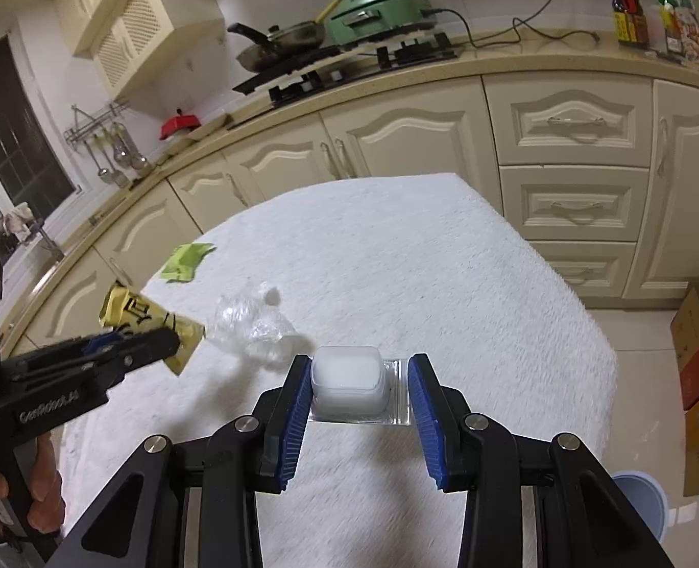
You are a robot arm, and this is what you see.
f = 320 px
* **viewer distance to the table at pixel (x=417, y=262):** 22 cm
* **the spot at pixel (x=104, y=246) z distance from camera:** 89 cm
* **depth at the yellow wrapper at pixel (x=131, y=316):** 12 cm
* **the spot at pixel (x=335, y=391) z distance from camera:** 11 cm
* **depth to the spot at pixel (x=245, y=76):** 119 cm
